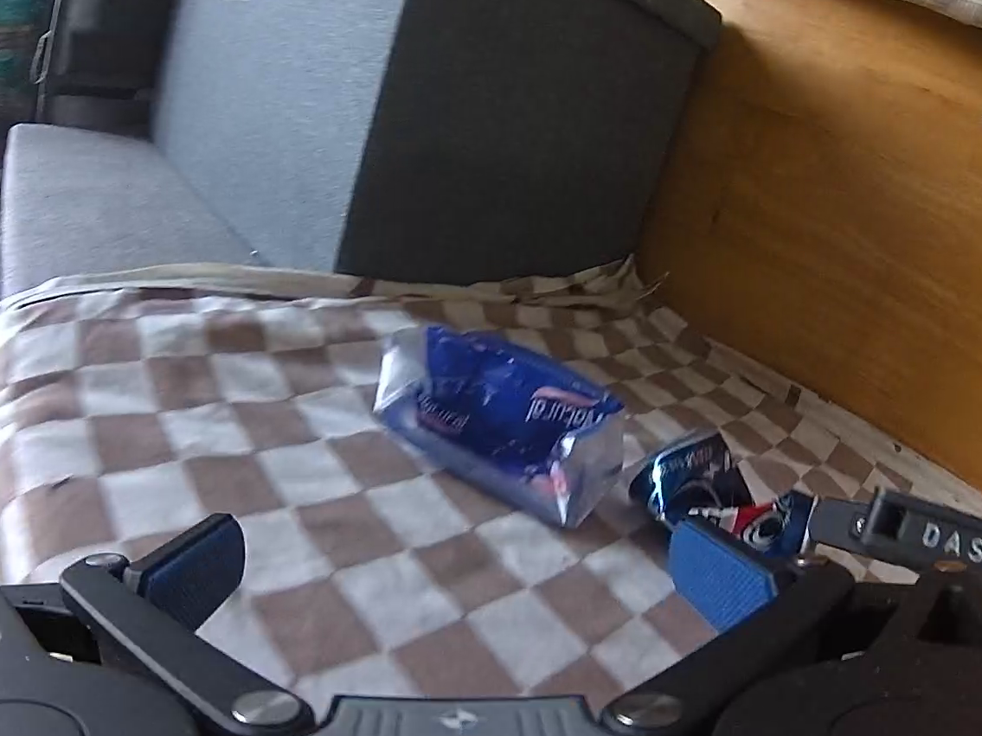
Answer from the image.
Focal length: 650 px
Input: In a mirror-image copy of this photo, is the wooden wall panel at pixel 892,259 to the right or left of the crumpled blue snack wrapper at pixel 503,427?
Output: Left
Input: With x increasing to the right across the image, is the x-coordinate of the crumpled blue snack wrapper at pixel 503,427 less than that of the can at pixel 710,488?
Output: Yes
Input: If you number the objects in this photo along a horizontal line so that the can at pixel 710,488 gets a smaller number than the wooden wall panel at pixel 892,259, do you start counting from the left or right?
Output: Left
